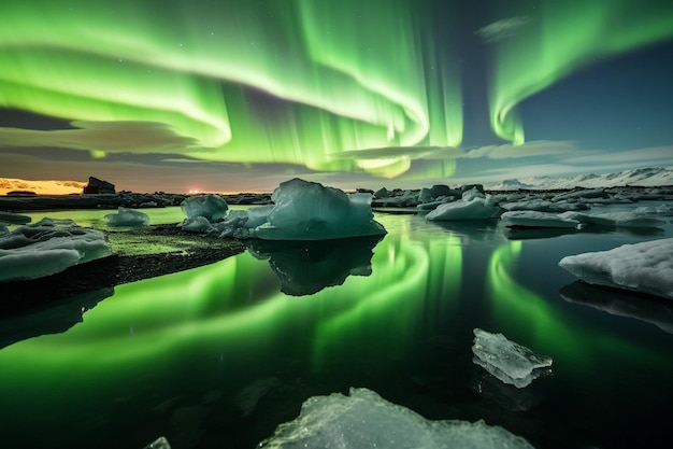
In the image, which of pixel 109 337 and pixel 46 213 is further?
pixel 46 213

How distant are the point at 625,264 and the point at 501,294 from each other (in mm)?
1437

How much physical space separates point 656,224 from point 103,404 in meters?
17.4

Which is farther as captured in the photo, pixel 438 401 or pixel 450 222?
pixel 450 222

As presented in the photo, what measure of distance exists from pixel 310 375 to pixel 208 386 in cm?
69

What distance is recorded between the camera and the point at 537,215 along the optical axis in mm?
11836

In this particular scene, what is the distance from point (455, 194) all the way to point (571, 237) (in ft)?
77.4

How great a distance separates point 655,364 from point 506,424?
1593 millimetres

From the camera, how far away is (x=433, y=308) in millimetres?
3549

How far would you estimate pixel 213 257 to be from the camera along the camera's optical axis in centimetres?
680

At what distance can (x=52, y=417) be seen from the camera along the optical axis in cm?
176

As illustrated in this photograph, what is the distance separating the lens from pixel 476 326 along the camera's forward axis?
2.98 metres

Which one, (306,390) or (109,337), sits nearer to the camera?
(306,390)

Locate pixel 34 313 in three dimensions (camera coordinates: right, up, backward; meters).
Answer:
(-3.38, -1.00, -3.40)

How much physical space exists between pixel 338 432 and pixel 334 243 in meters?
7.89

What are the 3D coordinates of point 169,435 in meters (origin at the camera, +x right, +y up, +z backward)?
(-0.88, -1.11, -1.60)

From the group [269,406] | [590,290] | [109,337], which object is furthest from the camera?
[590,290]

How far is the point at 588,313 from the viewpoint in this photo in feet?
10.9

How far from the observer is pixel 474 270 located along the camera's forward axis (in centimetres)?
543

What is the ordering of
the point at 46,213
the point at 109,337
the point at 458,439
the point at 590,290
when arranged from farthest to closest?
the point at 46,213 → the point at 590,290 → the point at 109,337 → the point at 458,439

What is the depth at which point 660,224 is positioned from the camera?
1222cm

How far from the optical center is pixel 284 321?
3.21 metres

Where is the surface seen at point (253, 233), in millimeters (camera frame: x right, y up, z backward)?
(-2890, -298, -10523)
